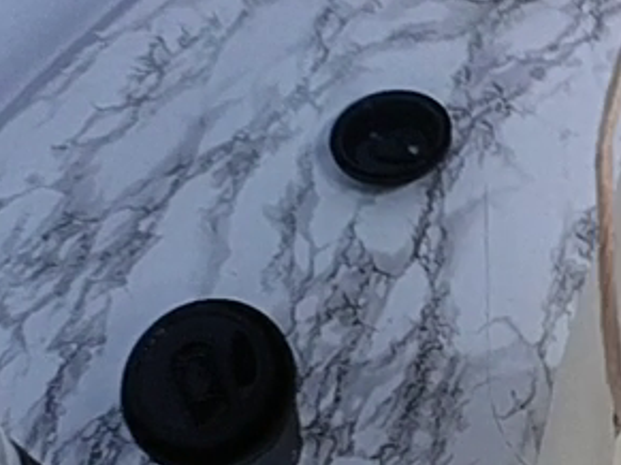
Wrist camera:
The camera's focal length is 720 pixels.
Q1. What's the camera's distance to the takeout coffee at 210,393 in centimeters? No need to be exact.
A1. I'd say 33 centimetres.

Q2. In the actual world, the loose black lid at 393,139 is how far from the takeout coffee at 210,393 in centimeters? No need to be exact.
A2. It's about 28 centimetres.

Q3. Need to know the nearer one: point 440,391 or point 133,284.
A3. Point 440,391.

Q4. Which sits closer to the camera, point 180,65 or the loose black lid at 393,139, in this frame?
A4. Closer: the loose black lid at 393,139

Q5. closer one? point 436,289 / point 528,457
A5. It looks like point 528,457 is nearer.

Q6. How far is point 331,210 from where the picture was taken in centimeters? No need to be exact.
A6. Estimated at 52 centimetres.

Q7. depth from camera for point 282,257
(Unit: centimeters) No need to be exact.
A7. Point 282,257 sits about 51 centimetres away.

